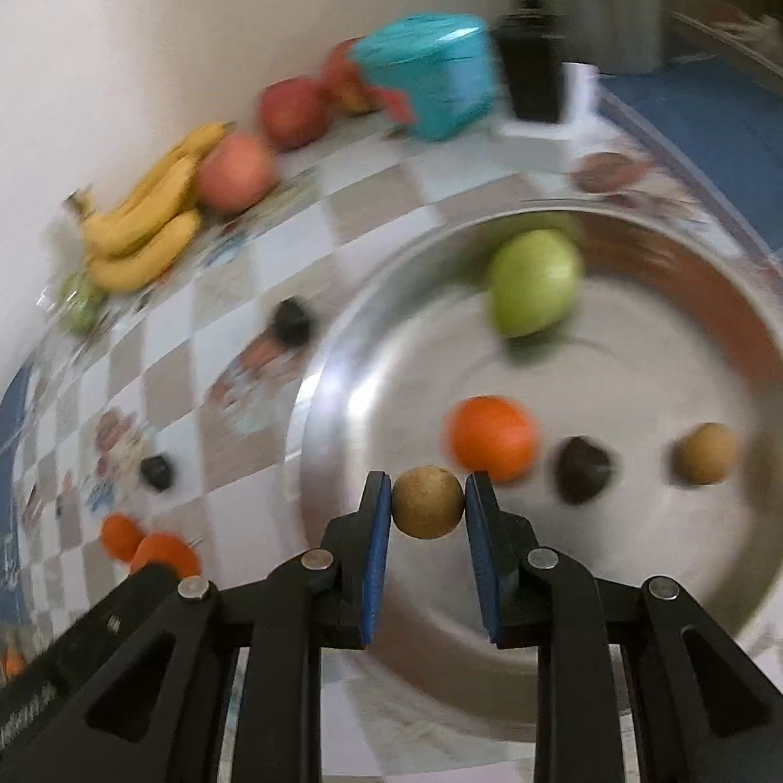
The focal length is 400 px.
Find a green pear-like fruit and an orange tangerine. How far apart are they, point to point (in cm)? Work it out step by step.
Green pear-like fruit: at (531, 281), depth ≈ 16.6 cm
Orange tangerine: at (493, 438), depth ≈ 14.7 cm
Gap in the image plane ≈ 6.7 cm
Depth gap = 16.6 − 14.7 = 1.9 cm
Distance = √(gap in the image plane² + depth gap²) = √(6.7² + 1.9²) = 7.0 cm
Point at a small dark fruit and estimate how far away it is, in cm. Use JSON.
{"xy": [582, 469], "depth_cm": 14.5}
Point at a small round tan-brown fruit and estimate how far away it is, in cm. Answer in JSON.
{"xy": [428, 502], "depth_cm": 11.4}
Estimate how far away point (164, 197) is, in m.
0.287
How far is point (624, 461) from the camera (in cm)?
15.8
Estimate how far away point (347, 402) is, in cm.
19.6
